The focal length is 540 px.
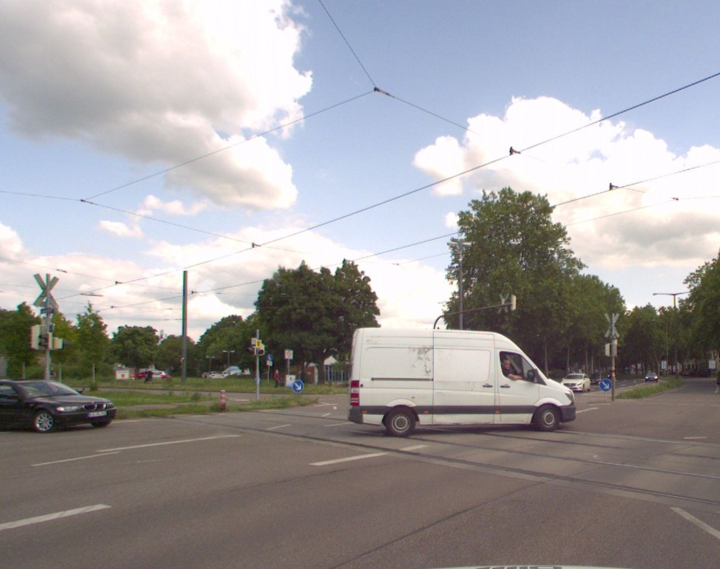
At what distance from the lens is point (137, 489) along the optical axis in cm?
761

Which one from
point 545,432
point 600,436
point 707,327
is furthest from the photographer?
point 707,327

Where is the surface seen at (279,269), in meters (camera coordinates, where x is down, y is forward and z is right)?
(-1.22, 58.53, -7.18)

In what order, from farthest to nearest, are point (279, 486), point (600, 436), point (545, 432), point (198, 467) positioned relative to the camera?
point (545, 432) > point (600, 436) > point (198, 467) > point (279, 486)

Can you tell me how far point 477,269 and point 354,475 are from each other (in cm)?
4333

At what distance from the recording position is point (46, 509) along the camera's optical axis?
270 inches

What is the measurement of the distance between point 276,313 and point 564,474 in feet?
160

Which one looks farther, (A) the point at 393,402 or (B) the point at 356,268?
(B) the point at 356,268

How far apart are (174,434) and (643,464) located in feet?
37.2

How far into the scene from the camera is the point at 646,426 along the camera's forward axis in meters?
12.6

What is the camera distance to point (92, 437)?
1475cm

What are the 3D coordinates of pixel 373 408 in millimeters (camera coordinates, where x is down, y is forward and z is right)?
(2815, 12739, 356)

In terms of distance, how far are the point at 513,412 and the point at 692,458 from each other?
5273 millimetres

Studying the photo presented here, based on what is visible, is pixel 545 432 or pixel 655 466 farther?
pixel 545 432

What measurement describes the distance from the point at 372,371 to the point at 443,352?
5.62ft

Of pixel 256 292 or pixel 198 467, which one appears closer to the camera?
pixel 198 467

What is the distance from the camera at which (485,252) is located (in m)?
47.6

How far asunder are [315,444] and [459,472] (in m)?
4.60

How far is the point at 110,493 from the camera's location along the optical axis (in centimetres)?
752

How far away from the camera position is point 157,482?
8081mm

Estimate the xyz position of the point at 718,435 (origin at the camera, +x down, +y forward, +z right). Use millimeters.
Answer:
(3224, 10307, 7900)

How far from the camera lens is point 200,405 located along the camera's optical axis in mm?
28038

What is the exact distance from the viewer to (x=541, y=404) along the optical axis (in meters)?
12.8
